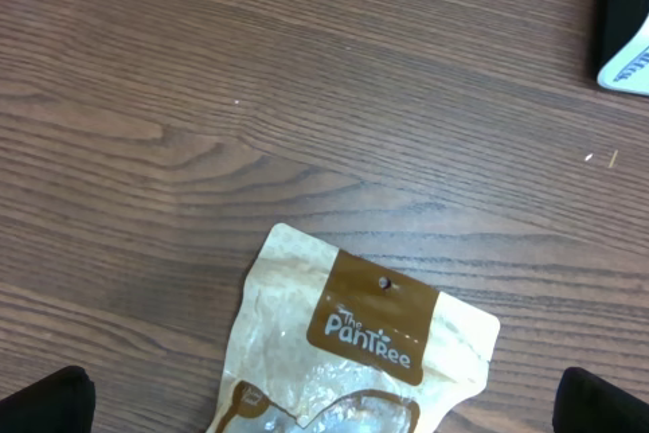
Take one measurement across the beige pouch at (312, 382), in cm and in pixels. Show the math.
True size: about 13.3 cm
Edges: (228, 351), (434, 428)
Apparent size = sqrt((434 - 228)^2 + (428 - 351)^2) = 220 px
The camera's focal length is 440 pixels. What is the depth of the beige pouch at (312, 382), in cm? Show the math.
Depth = focal length * true size / apparent size = 440 * 13.3 / 220 = 26.6 cm
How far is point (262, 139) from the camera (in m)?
0.286
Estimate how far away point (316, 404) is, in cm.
25.0
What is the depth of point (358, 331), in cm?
25.2
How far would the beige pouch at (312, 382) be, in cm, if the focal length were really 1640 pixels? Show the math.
Depth = focal length * true size / apparent size = 1640 * 13.3 / 220 = 99.1 cm
